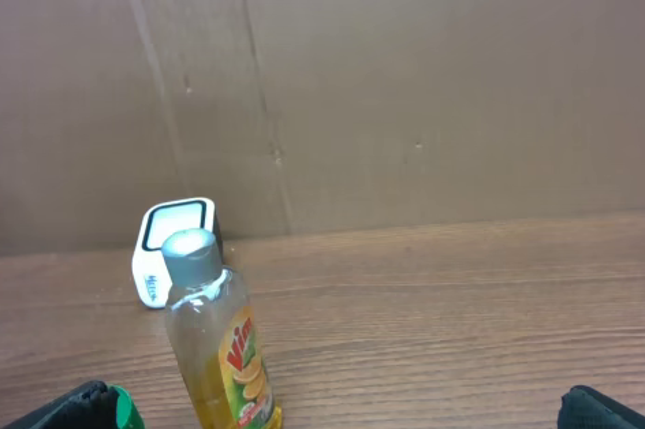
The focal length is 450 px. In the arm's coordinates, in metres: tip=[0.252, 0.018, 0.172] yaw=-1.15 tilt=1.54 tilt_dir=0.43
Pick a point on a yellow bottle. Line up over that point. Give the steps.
Yellow bottle: pixel (211, 328)
Spot straight below the gripper: below the image
Error right in the image ≈ -0.092 m
Error up in the image ≈ 0.142 m
Image right, in the arm's axes = (cos(yaw), sin(yaw)) = (cos(-1.15), sin(-1.15)) = (0.408, -0.913)
Image up, in the arm's axes = (-sin(yaw), cos(yaw)) = (0.913, 0.408)
Move = error right × image right + error up × image up = -0.092 × (0.408, -0.913) + 0.142 × (0.913, 0.408) = (0.092, 0.142) m
Goal = tip + move = (0.252, 0.018) + (0.092, 0.142) = (0.344, 0.160) m
Distance to move = √(0.092² + 0.142²) = 0.169 m
Lined up before the move (within 0.02 m)? 0.169 ≥ 0.02, so no
